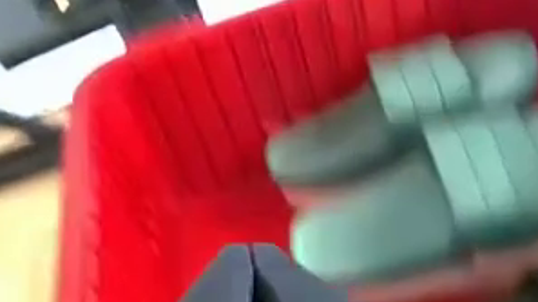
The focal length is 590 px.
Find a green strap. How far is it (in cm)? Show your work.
Location: (484, 151)
Edge pixels: (472, 114), (518, 240)
Apparent span = √((518 − 472)² + (240 − 114)²) = 134 px
Actual span ≈ 10.1 cm
Distance = focal length × actual span ÷ apparent span = 590 × 10.1 ÷ 134 = 44.5 cm
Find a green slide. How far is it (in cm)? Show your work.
Location: (435, 78)
Edge pixels: (267, 161), (531, 41)
Apparent span = √((531 − 267)² + (161 − 41)²) = 290 px
Actual span ≈ 26.6 cm
Distance = focal length × actual span ÷ apparent span = 590 × 26.6 ÷ 290 = 54.1 cm
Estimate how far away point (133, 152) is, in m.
0.60
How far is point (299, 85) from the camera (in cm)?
61.3
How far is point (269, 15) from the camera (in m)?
0.56
